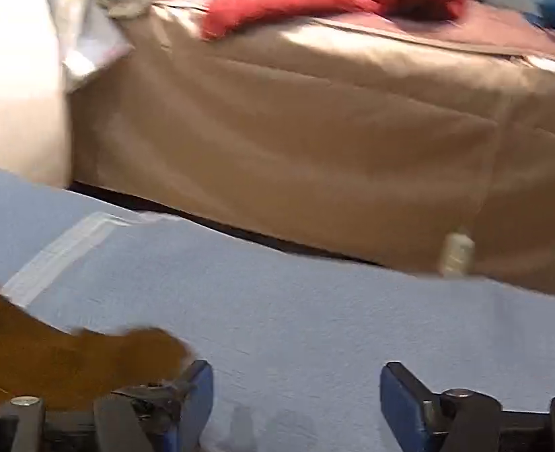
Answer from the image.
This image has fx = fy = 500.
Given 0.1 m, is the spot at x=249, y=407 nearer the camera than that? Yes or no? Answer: no
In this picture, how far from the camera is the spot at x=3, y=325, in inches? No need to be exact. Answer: 9 in
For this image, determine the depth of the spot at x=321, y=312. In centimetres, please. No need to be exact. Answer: 25 cm
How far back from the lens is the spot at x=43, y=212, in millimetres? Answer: 319 mm
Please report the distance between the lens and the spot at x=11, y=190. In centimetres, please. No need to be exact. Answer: 34 cm
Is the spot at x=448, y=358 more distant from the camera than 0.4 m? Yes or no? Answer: no
